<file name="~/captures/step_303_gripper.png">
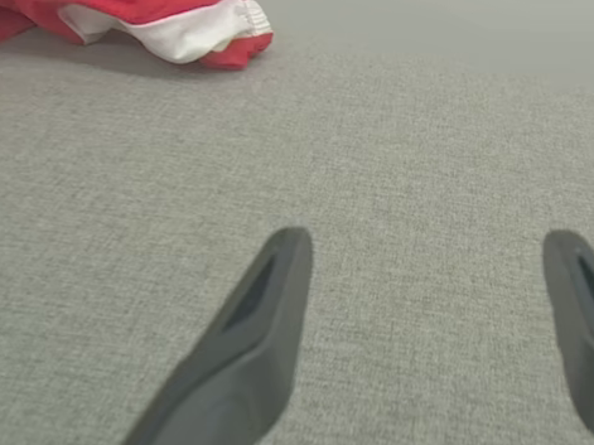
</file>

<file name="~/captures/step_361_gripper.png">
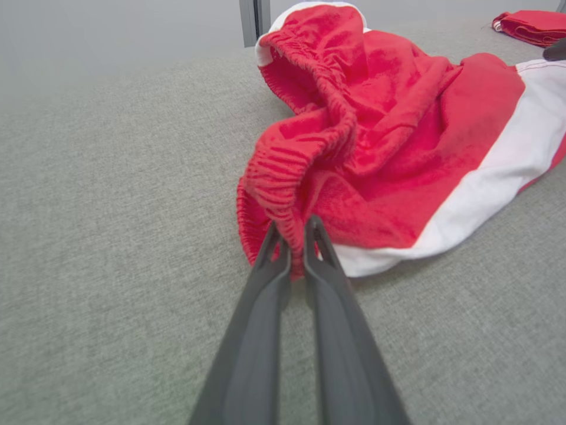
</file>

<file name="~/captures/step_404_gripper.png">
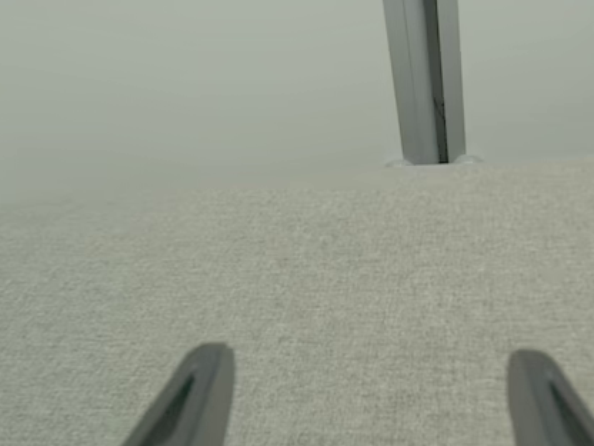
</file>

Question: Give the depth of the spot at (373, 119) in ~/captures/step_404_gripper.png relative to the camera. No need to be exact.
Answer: The camera is 71cm from the spot at (373, 119) in ~/captures/step_404_gripper.png.

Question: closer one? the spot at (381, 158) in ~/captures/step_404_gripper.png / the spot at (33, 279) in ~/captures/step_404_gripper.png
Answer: The spot at (33, 279) in ~/captures/step_404_gripper.png is closer.

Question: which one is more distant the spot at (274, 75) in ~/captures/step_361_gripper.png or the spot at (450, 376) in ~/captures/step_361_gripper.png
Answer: The spot at (274, 75) in ~/captures/step_361_gripper.png lies farther out.

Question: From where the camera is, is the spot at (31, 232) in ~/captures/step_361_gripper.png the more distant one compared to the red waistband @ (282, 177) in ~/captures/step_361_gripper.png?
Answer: yes

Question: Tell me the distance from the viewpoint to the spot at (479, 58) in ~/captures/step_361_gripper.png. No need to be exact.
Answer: Maybe 18cm.

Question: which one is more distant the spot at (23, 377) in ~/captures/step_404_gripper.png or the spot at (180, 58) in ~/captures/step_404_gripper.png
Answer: the spot at (180, 58) in ~/captures/step_404_gripper.png

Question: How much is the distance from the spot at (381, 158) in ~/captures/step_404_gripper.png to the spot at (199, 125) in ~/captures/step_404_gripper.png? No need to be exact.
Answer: I'd say 19cm.

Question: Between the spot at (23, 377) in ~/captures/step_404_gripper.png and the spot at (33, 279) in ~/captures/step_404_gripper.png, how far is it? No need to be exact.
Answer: roughly 9cm

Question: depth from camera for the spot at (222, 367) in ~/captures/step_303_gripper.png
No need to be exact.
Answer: I'd estimate 8cm.

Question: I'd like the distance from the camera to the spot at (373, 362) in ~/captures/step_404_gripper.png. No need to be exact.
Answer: The depth is 24cm.

